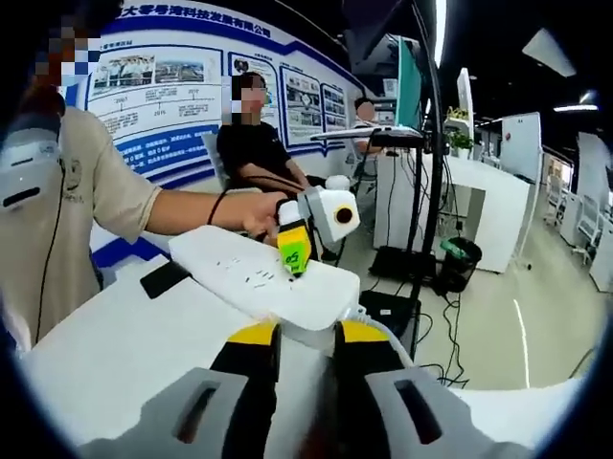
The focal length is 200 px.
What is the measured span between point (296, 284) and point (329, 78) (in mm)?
3810

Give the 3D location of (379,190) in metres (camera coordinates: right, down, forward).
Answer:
(0.521, -0.293, 1.343)

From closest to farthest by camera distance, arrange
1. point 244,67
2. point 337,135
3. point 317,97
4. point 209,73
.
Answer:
point 337,135
point 209,73
point 244,67
point 317,97

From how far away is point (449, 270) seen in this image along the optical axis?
98.4 cm

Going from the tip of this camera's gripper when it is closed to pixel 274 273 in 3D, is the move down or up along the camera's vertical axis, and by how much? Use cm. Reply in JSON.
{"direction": "up", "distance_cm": 2.1}

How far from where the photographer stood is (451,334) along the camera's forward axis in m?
0.74

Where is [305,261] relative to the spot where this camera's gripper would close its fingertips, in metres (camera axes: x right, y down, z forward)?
(-0.013, -0.031, 0.038)

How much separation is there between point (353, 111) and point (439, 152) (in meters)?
4.40

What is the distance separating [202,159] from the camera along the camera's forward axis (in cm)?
136.1

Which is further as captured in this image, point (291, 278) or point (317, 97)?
point (317, 97)

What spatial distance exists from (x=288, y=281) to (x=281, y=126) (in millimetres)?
2303

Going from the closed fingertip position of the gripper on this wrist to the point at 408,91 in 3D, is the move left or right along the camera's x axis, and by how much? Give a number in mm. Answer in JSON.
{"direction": "right", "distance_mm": 253}

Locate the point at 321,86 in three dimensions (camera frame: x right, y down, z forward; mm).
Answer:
(237, -2333, 2597)

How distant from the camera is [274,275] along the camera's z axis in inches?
6.29

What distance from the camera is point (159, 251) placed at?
1.15m

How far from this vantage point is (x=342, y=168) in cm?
374.8

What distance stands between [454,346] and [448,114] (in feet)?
9.27

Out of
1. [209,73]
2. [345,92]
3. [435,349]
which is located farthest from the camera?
[345,92]

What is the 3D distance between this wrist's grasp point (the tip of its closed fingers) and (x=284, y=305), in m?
0.03

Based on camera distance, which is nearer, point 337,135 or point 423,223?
point 337,135

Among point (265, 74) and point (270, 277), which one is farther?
point (265, 74)

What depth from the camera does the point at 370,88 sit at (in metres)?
4.48

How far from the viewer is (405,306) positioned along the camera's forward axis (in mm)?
900

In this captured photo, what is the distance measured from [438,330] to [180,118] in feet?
6.97

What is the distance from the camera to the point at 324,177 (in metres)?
3.16

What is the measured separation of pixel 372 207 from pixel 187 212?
239.8cm

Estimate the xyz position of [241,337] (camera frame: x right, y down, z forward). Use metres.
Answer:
(-0.034, 0.056, 0.092)
